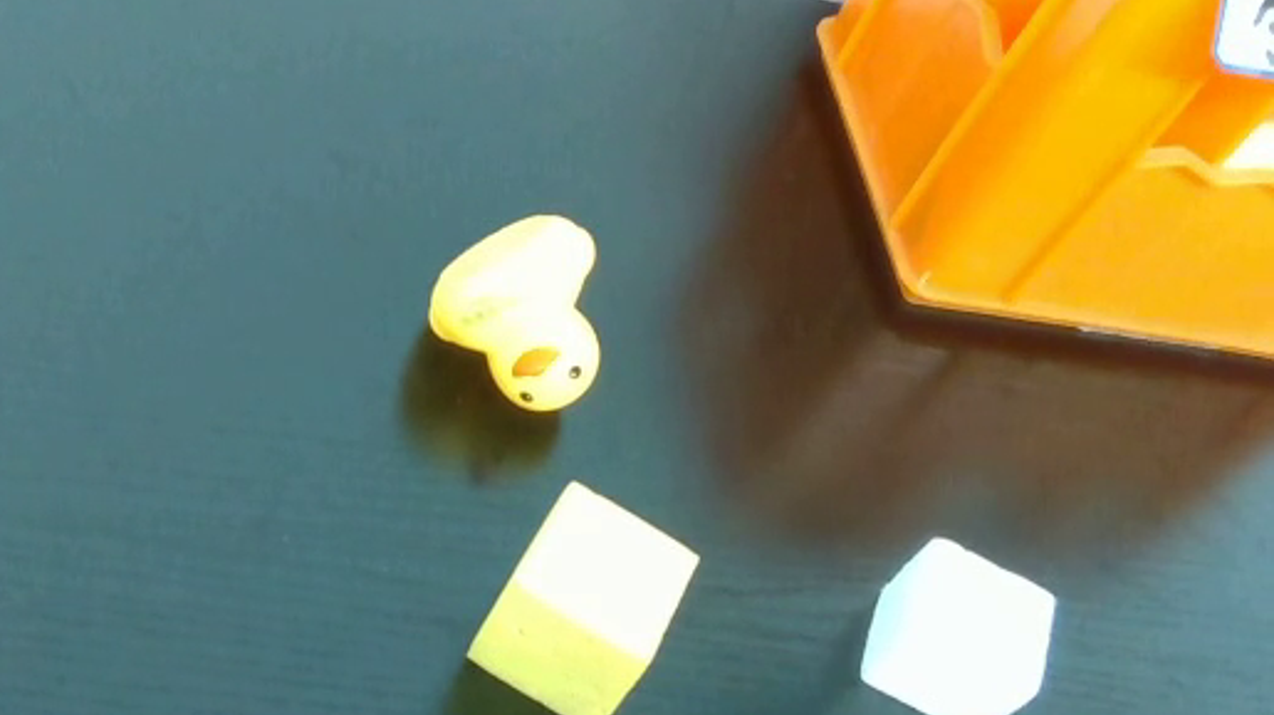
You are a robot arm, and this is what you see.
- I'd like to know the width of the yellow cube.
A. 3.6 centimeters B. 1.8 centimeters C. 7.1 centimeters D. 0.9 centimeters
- A
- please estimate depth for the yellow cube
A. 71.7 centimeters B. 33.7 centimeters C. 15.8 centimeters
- B
